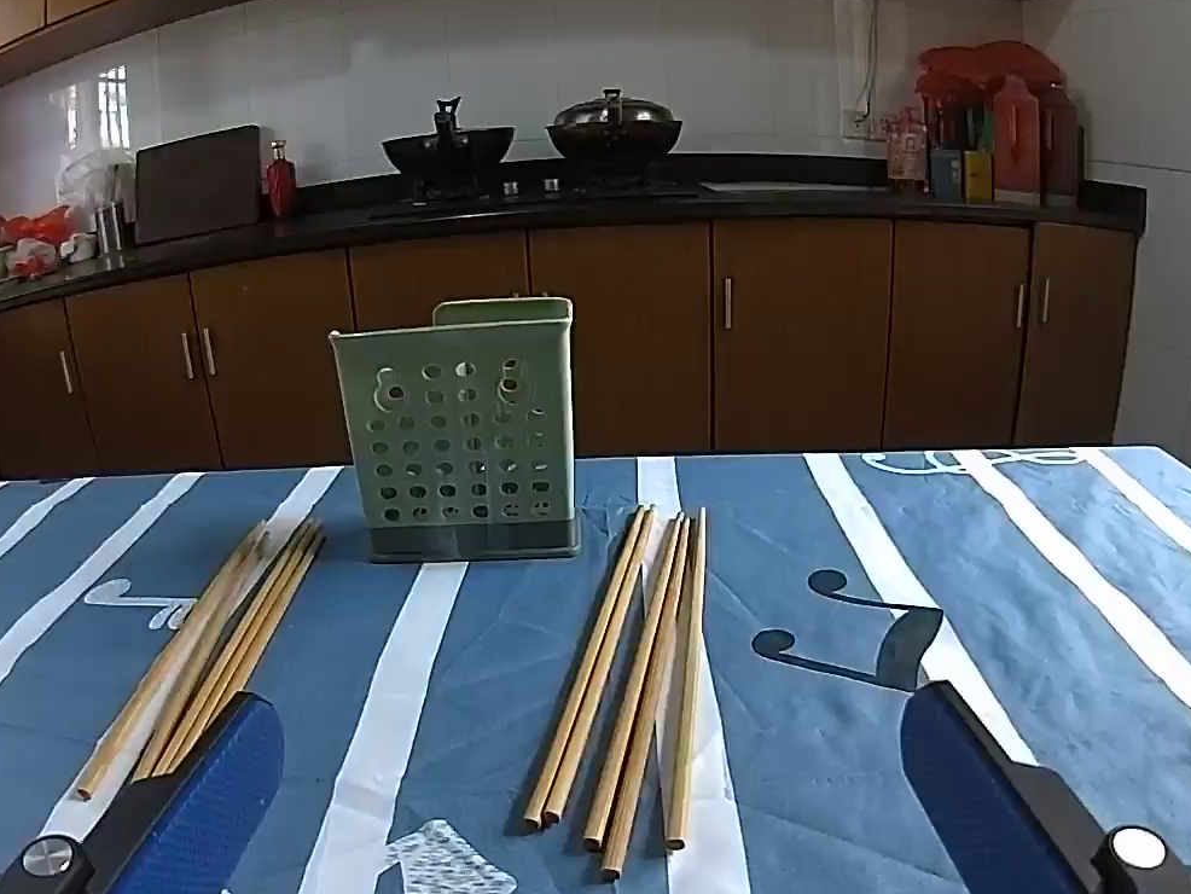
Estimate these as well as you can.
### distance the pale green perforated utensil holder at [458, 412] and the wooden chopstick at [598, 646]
about 154 mm

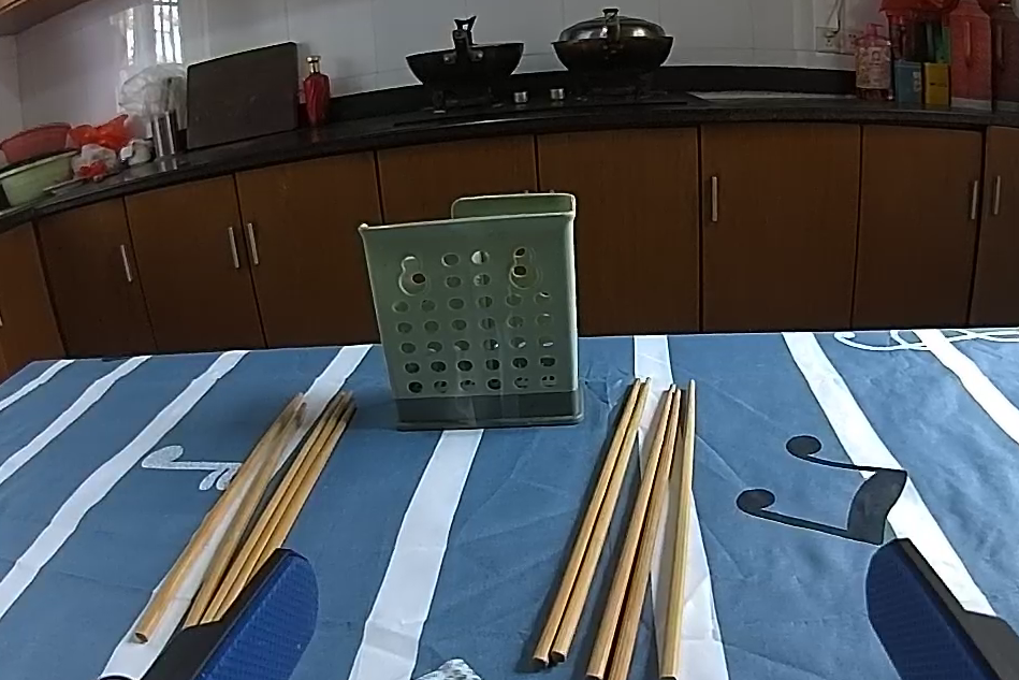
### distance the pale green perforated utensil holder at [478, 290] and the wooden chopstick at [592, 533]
about 170 mm

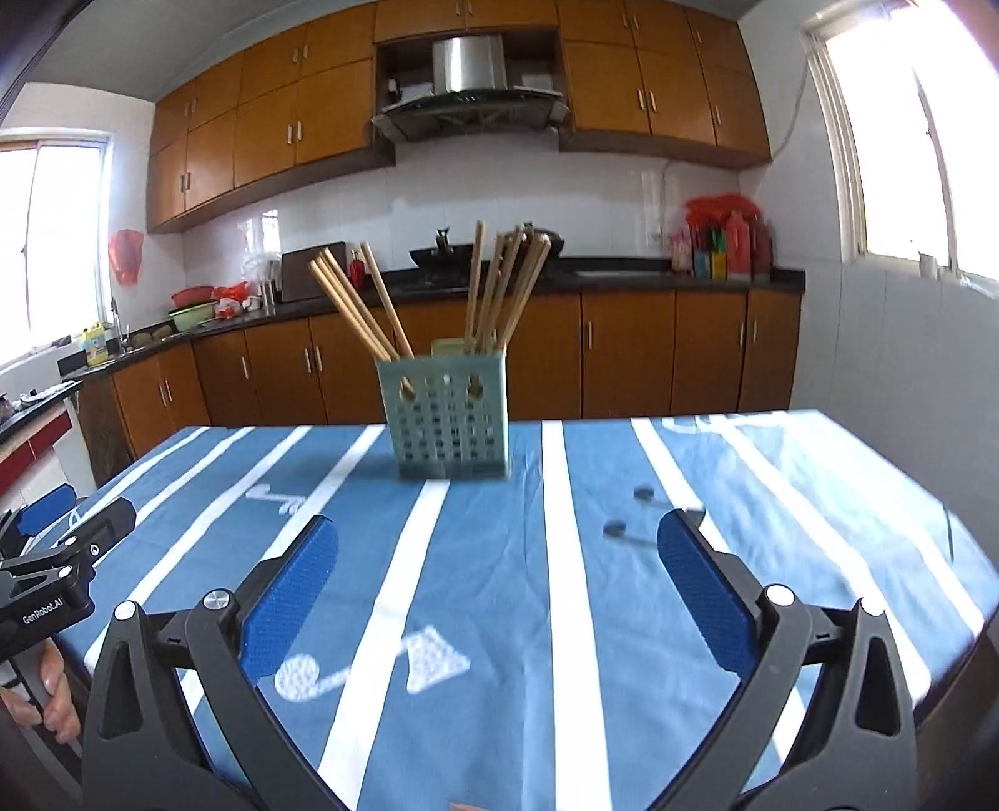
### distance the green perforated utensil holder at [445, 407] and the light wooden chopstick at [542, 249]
about 189 mm

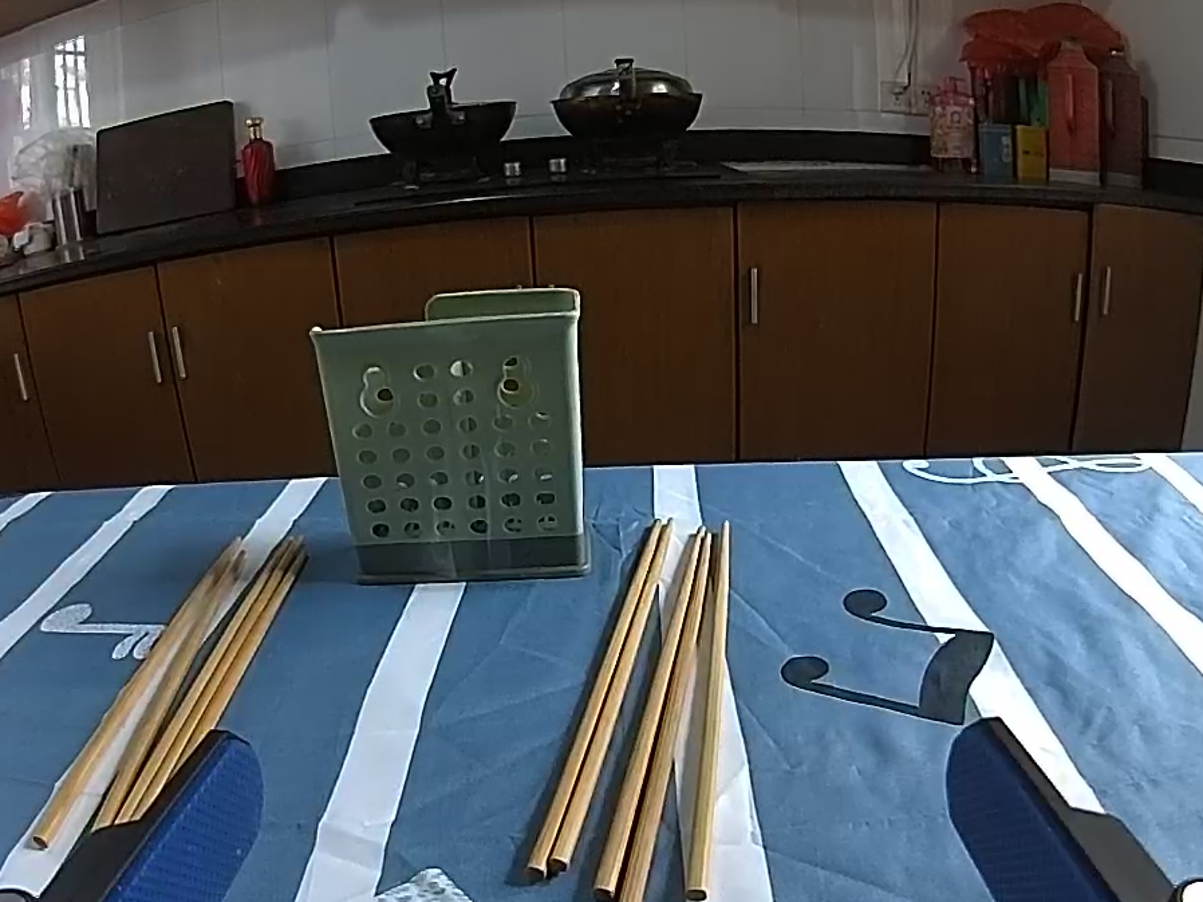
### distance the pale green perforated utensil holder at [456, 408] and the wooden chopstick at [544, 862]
about 234 mm

